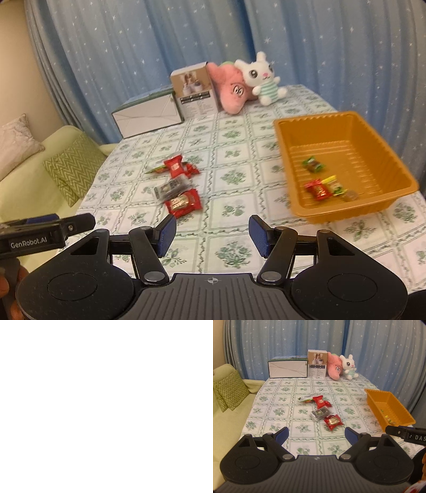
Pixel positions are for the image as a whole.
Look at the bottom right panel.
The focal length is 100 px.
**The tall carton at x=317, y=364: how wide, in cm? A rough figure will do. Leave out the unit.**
13

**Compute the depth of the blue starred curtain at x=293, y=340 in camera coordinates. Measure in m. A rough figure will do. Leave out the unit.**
0.80

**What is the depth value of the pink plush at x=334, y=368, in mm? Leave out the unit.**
666

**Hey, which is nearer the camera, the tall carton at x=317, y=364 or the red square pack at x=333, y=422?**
red square pack

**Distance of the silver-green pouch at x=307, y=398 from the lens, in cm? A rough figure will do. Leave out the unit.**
43

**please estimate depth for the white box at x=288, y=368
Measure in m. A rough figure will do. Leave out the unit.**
0.61

